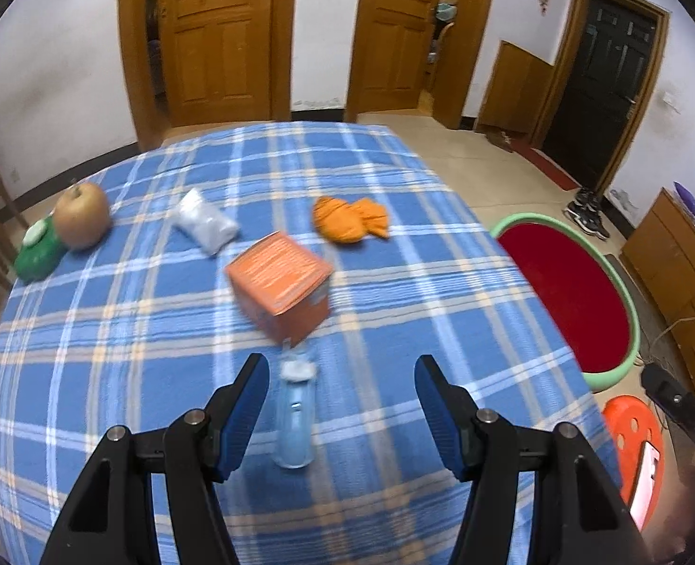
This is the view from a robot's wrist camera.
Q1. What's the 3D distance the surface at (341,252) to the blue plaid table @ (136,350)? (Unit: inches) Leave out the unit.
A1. 6.9

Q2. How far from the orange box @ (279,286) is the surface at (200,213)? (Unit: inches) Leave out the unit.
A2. 4.8

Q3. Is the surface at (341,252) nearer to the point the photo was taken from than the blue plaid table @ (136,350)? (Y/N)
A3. N.

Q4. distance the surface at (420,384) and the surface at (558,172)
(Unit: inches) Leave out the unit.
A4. 108.7

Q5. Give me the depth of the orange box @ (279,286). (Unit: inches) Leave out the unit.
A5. 6.0

